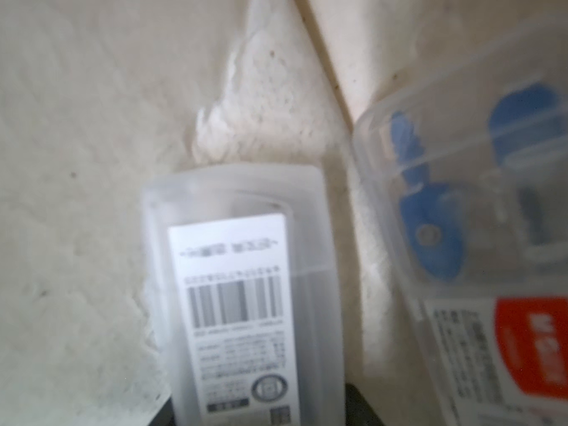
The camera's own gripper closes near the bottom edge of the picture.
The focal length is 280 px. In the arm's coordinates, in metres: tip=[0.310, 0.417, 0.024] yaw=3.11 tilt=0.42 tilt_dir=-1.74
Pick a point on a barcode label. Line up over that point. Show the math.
Barcode label: at (222, 303)
Going straight down, the gripper lands at: (267, 408)
Offset right in the image ≈ -0.013 m
Offset up in the image ≈ 0.039 m
Image right, in the arm's axes = (cos(yaw), sin(yaw)) = (cos(3.11), sin(3.11)) = (-1.000, 0.032)
Image up, in the arm's axes = (-sin(yaw), cos(yaw)) = (-0.032, -1.000)
Move = offset right × image right + offset up × image up = -0.013 × (-1.000, 0.032) + 0.039 × (-0.032, -1.000) = (0.012, -0.039) m
Goal = tip + move = (0.310, 0.417) + (0.012, -0.039) = (0.322, 0.378) m
Distance to move = √(0.012² + (-0.039)²) = 0.041 m
Lined up to begin with (within 0.02 m)? 0.041 ≥ 0.02, so no
